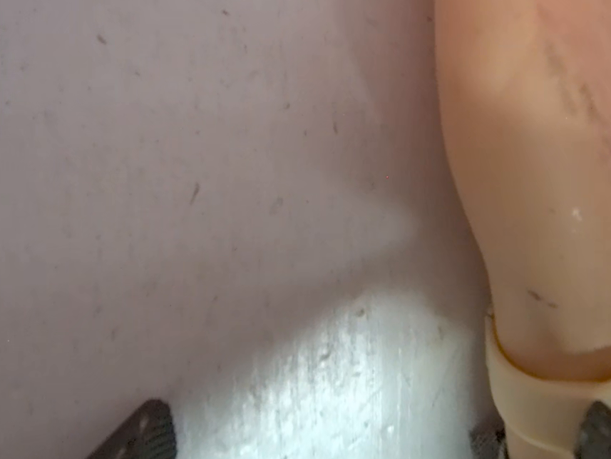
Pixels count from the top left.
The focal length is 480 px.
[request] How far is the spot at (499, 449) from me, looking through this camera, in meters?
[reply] 0.15 m.
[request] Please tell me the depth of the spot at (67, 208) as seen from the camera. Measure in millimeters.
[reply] 92 mm.
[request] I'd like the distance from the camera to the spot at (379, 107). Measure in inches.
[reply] 4 in.
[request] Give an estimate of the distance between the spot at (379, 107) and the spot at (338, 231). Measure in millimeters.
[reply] 29 mm.
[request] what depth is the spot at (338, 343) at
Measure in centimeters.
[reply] 12 cm.
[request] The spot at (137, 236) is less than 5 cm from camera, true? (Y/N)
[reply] N.
